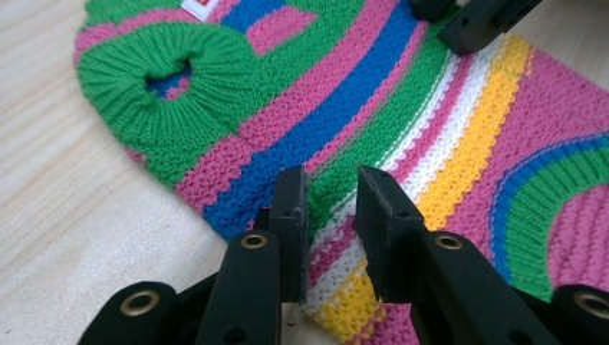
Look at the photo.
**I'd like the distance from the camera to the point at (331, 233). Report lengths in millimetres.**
95

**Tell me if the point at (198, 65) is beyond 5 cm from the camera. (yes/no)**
yes

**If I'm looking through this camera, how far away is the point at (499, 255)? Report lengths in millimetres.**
98

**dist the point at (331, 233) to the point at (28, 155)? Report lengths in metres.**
0.114

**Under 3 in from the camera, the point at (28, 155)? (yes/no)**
no

